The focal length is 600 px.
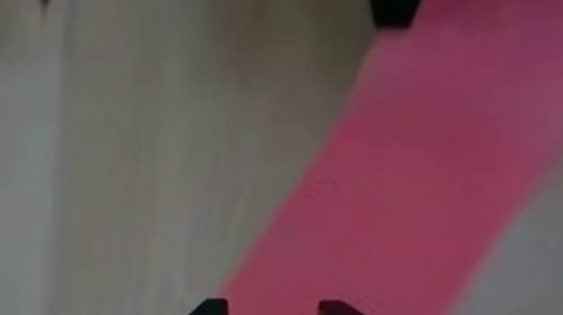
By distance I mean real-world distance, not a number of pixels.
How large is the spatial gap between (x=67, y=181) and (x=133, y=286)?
4.0cm

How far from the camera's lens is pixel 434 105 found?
16.0 cm

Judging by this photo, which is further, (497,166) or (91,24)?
(91,24)

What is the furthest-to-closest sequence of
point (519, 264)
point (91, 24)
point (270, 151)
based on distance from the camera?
point (91, 24), point (270, 151), point (519, 264)

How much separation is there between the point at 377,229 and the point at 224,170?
0.04 meters

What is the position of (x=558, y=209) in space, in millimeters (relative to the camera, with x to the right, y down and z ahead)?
(63, 12, 145)

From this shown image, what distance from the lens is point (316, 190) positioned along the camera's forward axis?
0.514 feet

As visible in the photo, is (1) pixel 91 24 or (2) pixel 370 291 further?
(1) pixel 91 24

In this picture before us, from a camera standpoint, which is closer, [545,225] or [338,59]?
[545,225]

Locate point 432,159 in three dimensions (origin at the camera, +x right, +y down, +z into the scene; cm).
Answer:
(3.7, 0.1, 15.4)

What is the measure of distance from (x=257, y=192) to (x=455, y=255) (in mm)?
51

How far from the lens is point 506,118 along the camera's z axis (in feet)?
0.51

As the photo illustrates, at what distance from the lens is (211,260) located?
0.15m

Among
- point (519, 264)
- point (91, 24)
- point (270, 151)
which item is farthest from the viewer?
point (91, 24)

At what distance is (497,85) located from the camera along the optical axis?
158mm

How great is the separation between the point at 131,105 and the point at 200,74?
22 mm

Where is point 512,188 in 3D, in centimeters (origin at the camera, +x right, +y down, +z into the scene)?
(5.4, 0.8, 14.8)

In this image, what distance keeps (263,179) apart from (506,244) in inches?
2.41

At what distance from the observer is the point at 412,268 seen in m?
0.14

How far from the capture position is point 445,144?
0.509 ft

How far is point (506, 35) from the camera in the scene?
6.42 inches

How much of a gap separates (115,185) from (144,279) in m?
0.03

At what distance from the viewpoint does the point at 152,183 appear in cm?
16.6
